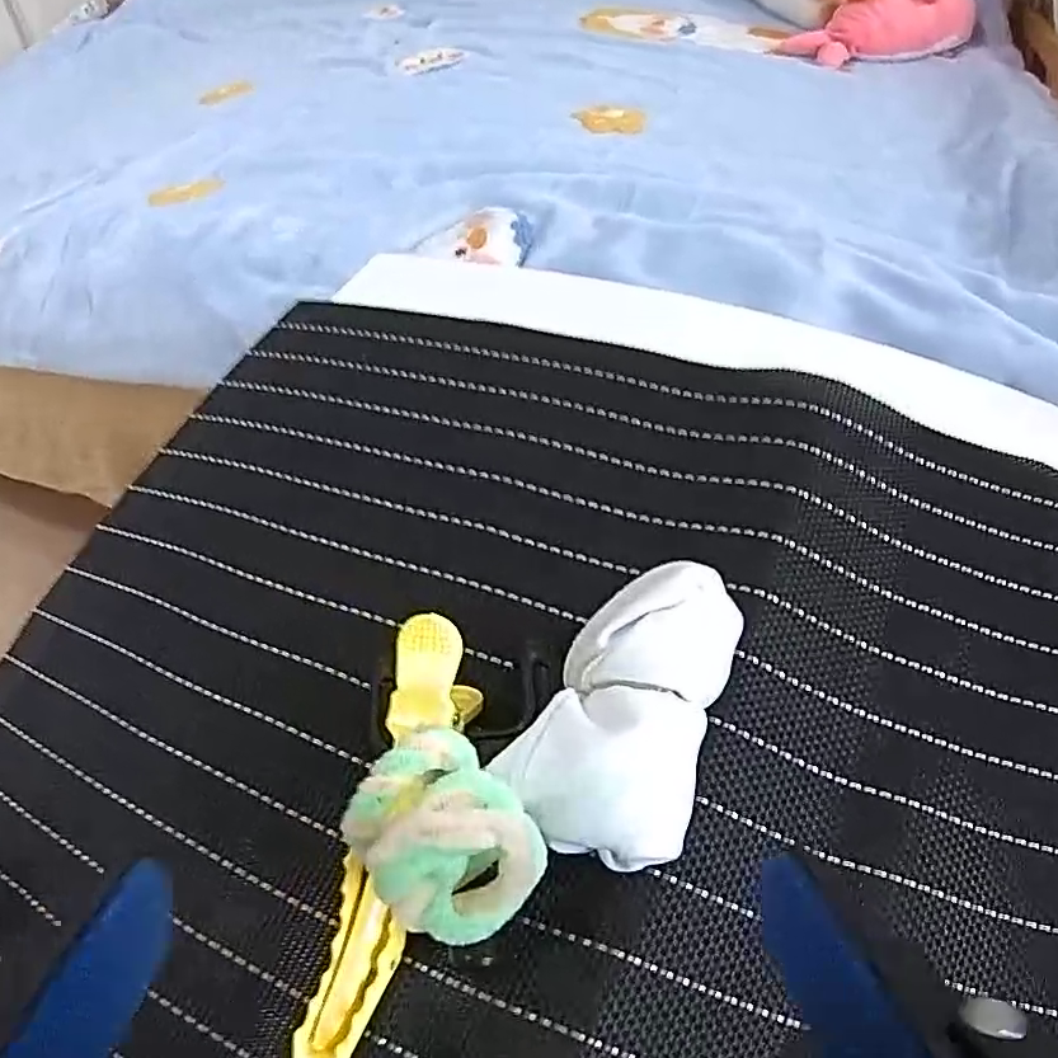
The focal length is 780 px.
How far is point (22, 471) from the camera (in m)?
0.806
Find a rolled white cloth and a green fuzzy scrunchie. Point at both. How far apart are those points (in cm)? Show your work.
Rolled white cloth: pixel (649, 714), depth ~ 15.6 cm
Green fuzzy scrunchie: pixel (446, 854), depth ~ 13.7 cm
Offset in the image plane ~ 4.7 cm
Depth offset = 15.6 - 13.7 = 1.9 cm
Straight-line distance = sqrt(offset in the image plane**2 + depth offset**2) = sqrt(4.7**2 + 1.9**2) = 5.1 cm
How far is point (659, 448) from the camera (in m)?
0.240
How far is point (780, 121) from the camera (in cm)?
53.2
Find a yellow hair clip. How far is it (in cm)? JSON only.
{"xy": [363, 974], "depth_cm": 16.0}
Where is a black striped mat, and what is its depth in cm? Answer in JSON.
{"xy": [903, 790], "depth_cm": 17.0}
